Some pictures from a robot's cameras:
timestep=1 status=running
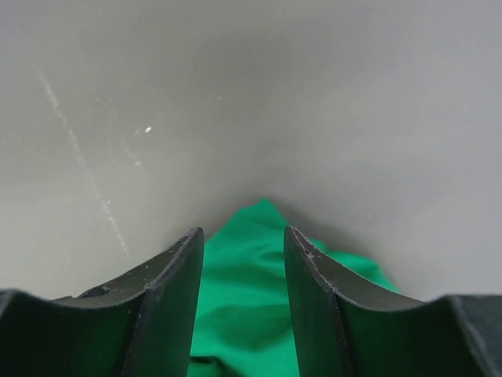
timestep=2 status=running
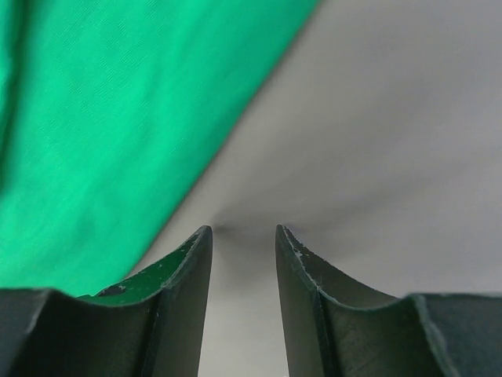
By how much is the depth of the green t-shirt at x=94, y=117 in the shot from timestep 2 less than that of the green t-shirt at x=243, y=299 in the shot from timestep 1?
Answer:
7.7 cm
